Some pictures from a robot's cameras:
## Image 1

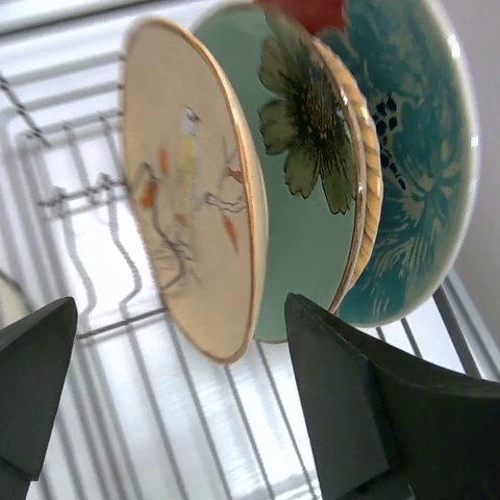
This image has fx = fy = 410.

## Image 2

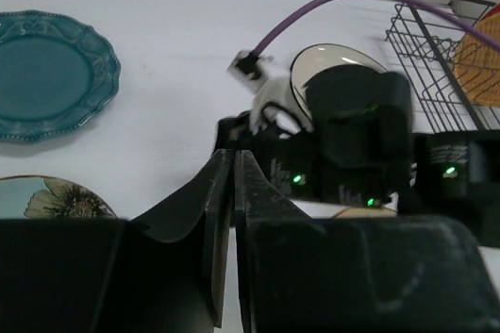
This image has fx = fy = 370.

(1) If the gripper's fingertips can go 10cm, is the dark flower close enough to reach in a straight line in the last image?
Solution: no
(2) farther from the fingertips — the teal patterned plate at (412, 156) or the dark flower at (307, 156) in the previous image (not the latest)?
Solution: teal patterned plate
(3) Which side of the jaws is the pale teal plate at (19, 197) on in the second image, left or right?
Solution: left
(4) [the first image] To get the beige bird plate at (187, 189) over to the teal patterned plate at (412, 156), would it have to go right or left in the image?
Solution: right
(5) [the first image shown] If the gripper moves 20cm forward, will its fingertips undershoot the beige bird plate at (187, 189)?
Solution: no
